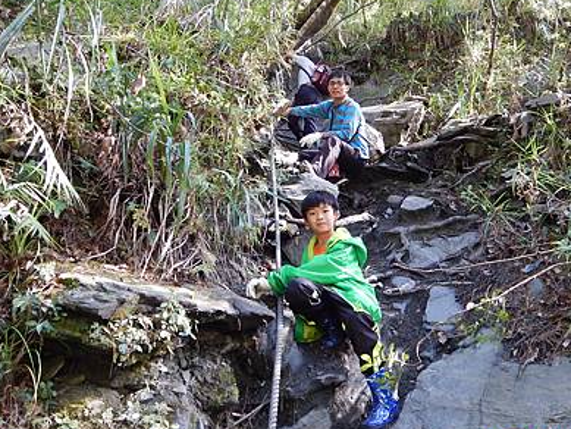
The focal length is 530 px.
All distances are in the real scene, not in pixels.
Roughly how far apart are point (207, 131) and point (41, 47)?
117 cm

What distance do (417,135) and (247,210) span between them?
2.96m

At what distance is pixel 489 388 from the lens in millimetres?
2816

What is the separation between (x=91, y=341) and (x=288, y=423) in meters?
1.23

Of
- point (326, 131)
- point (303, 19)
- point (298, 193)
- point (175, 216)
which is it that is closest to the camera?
point (175, 216)

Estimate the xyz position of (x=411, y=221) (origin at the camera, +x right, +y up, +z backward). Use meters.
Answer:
(1.12, -0.06, -4.61)

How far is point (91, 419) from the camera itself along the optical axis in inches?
96.2

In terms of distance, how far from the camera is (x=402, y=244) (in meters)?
4.37

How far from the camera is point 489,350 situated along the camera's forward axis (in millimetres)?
3023

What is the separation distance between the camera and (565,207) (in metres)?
3.50

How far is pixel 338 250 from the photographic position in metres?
3.24

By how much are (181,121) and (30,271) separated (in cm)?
135

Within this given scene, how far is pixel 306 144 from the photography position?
206 inches

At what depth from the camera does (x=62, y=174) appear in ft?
9.50

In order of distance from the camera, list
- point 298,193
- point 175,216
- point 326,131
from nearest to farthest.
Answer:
1. point 175,216
2. point 298,193
3. point 326,131

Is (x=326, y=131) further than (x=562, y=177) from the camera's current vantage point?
Yes

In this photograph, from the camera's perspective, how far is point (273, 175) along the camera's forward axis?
3967 mm

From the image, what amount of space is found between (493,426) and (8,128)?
9.73 feet

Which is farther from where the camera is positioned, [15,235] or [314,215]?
[314,215]

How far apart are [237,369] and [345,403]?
26.0 inches

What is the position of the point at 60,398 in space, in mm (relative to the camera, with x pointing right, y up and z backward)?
(-1017, -833, -2484)

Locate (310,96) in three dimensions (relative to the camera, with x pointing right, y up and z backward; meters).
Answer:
(0.28, 1.31, -5.77)

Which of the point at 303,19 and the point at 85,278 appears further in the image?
the point at 303,19
